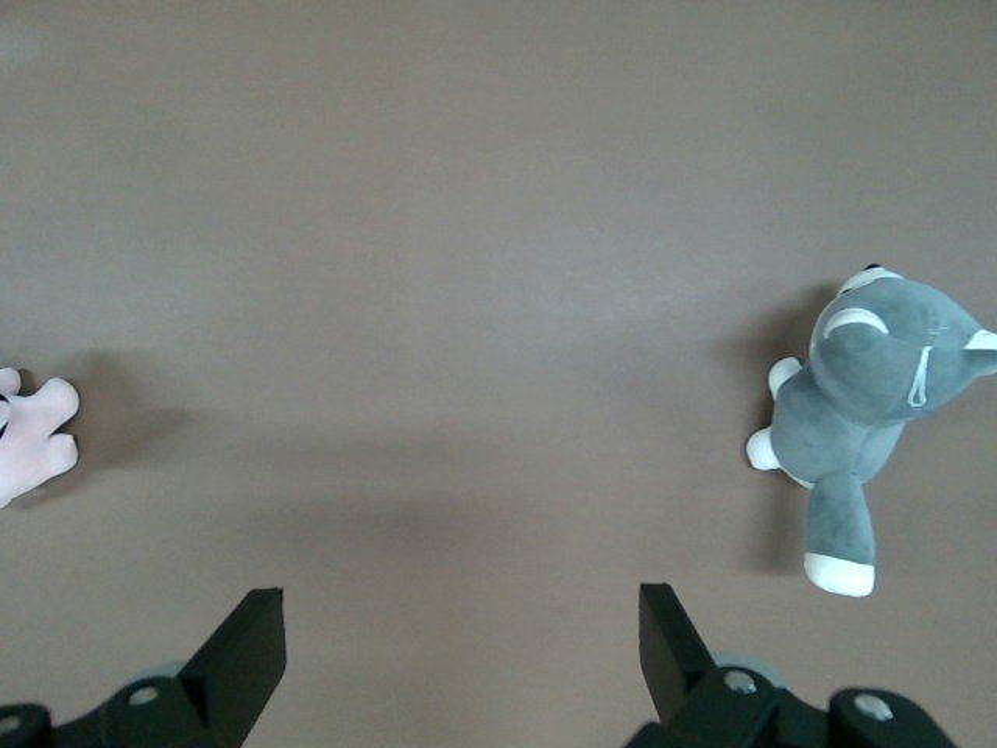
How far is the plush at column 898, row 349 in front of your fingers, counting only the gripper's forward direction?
~28.2 cm
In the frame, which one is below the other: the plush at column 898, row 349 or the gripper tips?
the gripper tips
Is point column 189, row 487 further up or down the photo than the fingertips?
up
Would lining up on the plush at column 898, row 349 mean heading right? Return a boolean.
true
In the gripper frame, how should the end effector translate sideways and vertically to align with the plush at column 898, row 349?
30.6 cm right / 4.7 cm up
